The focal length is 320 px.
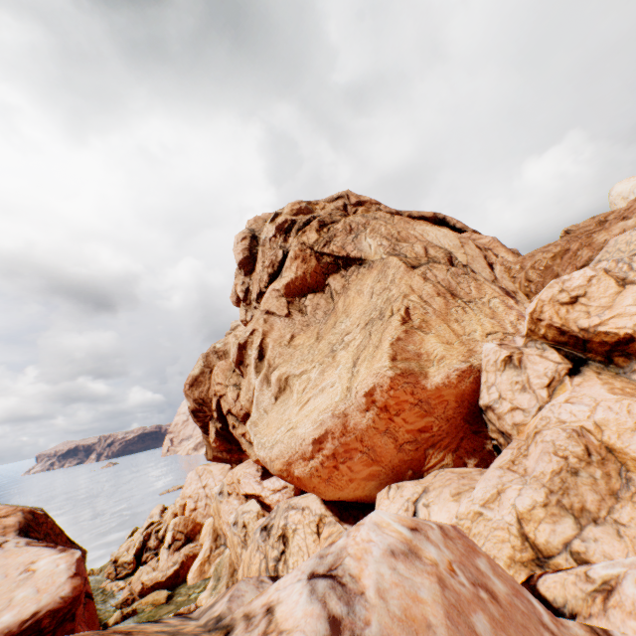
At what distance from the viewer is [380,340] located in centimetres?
1619

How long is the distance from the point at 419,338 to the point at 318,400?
6.06 m

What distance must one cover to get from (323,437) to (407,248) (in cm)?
1473

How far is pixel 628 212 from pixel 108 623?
51.4m

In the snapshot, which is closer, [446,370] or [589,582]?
[589,582]

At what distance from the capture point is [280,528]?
15875 mm

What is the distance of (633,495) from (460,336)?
9.70 m

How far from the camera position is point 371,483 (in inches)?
574

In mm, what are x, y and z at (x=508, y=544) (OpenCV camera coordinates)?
(4858, 5771, 8117)

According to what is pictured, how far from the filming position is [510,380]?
1380 cm

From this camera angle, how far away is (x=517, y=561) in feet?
25.6

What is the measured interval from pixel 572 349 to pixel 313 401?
1134 cm

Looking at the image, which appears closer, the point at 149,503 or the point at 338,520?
the point at 338,520

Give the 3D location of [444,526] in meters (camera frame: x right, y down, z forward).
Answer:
(2.34, 3.84, 5.87)

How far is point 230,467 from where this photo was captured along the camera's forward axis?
46.2m

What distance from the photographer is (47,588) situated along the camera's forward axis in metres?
14.8

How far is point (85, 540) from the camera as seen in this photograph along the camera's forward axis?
193 feet

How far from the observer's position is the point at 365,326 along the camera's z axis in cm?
1814

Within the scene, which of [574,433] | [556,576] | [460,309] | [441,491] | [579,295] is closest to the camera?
[556,576]

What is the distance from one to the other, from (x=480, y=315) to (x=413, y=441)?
8.03m

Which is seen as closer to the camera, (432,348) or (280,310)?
(432,348)

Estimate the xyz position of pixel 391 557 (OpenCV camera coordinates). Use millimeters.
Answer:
(1052, 3455, 4578)

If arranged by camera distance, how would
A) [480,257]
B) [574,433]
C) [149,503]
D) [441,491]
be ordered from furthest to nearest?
[149,503], [480,257], [441,491], [574,433]
